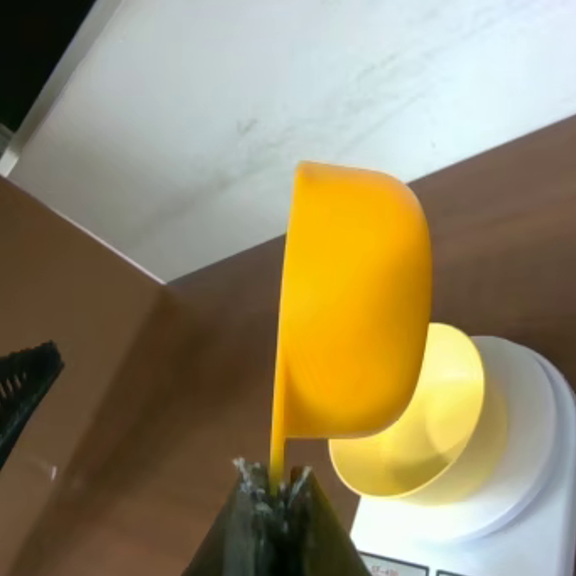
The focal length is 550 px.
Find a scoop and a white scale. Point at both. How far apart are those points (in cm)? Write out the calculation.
Scoop: at (355, 259), depth ≈ 10.1 cm
White scale: at (483, 546), depth ≈ 31.7 cm
Offset across the image ≈ 18.5 cm
Depth offset = 31.7 − 10.1 = 21.6 cm
Total distance = √(offset across the image² + depth offset²) = √(18.5² + 21.6²) = 28.4 cm
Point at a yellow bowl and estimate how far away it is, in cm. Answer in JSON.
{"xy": [423, 461], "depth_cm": 36.1}
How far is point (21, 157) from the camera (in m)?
0.94
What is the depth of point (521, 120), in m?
0.54
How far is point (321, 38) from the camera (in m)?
0.55
